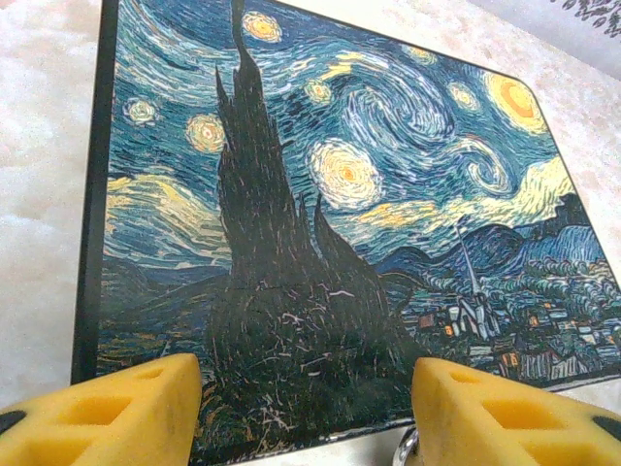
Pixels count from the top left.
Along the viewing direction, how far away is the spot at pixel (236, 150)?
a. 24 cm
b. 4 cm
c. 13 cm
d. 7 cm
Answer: c
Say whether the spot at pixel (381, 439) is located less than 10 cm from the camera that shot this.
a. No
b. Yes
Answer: a
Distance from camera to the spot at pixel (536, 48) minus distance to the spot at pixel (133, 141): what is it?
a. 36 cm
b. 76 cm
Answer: a
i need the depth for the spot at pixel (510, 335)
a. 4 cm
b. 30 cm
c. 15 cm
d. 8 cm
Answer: c
